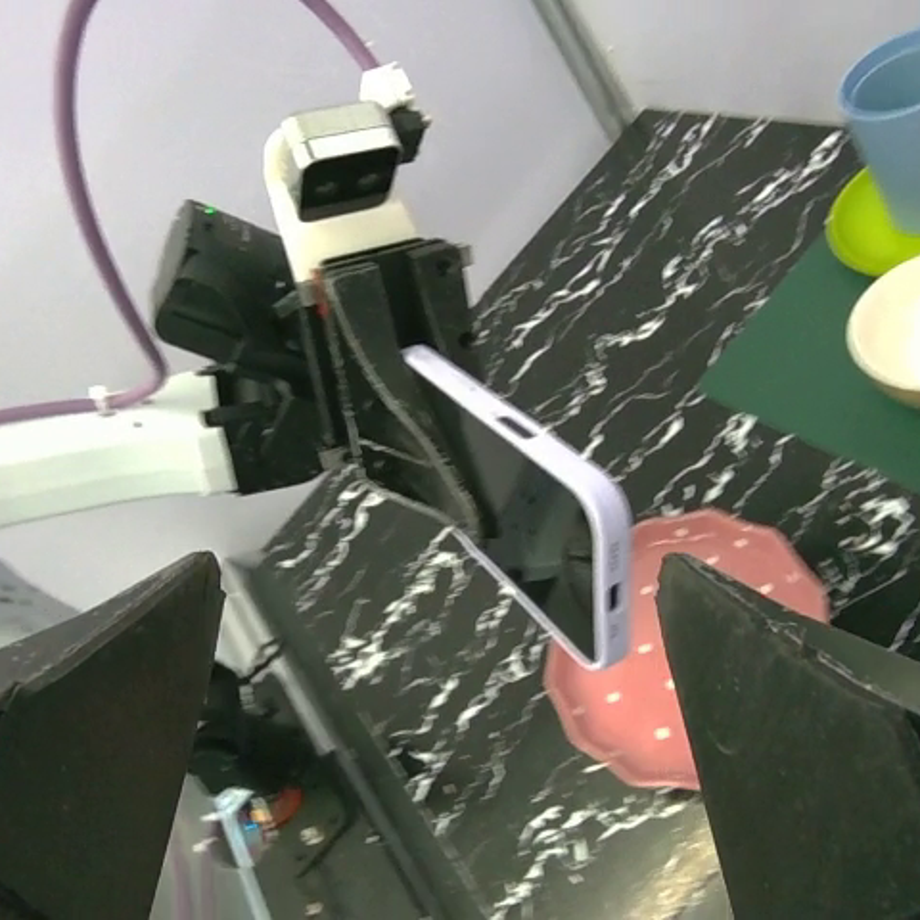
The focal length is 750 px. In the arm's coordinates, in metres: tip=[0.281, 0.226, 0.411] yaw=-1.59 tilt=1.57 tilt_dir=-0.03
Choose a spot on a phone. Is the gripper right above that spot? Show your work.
Phone: pixel (560, 522)
Going straight down, the gripper lands at: (850, 898)
Offset right in the picture ≈ -0.005 m
Offset up in the picture ≈ 0.060 m
Picture right, in the arm's axes = (cos(yaw), sin(yaw)) = (cos(-1.59), sin(-1.59)) = (-0.019, -1.000)
Picture up, in the arm's axes = (-sin(yaw), cos(yaw)) = (1.000, -0.019)
Move = offset right × picture right + offset up × picture up = -0.005 × (-0.019, -1.000) + 0.060 × (1.000, -0.019) = (0.060, 0.004) m
Target = tip + move = (0.281, 0.226) + (0.060, 0.004) = (0.341, 0.230) m
Length of the move = √(0.060² + 0.004²) = 0.060 m
Lined up (within 0.02 m)? 0.060 ≥ 0.02, so no
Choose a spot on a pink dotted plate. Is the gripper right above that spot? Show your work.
Pink dotted plate: pixel (620, 713)
Going straight down, the gripper lands at: (850, 898)
Offset right in the picture ≈ -0.109 m
Offset up in the picture ≈ 0.126 m
Picture right, in the arm's axes = (cos(yaw), sin(yaw)) = (cos(-1.59), sin(-1.59)) = (-0.019, -1.000)
Picture up, in the arm's axes = (-sin(yaw), cos(yaw)) = (1.000, -0.019)
Move = offset right × picture right + offset up × picture up = -0.109 × (-0.019, -1.000) + 0.126 × (1.000, -0.019) = (0.128, 0.107) m
Target = tip + move = (0.281, 0.226) + (0.128, 0.107) = (0.409, 0.333) m
Length of the move = √(0.128² + 0.107²) = 0.167 m
Lined up (within 0.02 m)? 0.167 ≥ 0.02, so no
